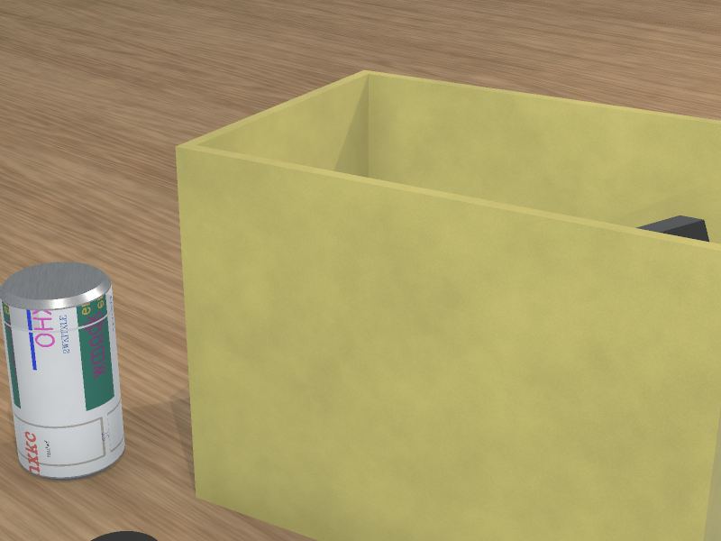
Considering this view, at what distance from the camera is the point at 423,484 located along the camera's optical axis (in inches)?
25.56

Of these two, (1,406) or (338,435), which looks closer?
(338,435)

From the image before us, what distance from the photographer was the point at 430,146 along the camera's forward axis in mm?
802

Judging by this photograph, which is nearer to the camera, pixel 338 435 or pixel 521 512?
pixel 521 512

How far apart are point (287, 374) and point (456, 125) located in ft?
0.701

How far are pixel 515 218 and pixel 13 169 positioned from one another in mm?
880

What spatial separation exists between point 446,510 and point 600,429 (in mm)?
107

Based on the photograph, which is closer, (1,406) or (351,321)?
(351,321)

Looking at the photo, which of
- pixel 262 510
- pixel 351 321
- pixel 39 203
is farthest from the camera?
pixel 39 203

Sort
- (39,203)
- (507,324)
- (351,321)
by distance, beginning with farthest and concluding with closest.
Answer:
1. (39,203)
2. (351,321)
3. (507,324)

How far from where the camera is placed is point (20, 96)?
160.6cm

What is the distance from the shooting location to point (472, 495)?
63.5 cm

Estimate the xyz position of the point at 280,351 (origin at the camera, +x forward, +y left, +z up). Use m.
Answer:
(0.669, 0.043, -0.044)

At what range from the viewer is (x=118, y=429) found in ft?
2.529

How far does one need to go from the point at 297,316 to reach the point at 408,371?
69 mm

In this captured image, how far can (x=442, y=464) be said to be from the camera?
0.638 meters

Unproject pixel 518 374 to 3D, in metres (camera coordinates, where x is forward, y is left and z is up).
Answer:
(0.595, -0.076, -0.050)

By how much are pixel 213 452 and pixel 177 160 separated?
17.7 cm

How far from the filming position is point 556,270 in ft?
1.856

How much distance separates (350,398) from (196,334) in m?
0.102

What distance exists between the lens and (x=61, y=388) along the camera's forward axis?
2.399ft

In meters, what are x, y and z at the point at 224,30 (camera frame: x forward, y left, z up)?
(1.986, 0.218, 0.387)

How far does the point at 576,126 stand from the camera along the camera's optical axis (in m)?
0.745
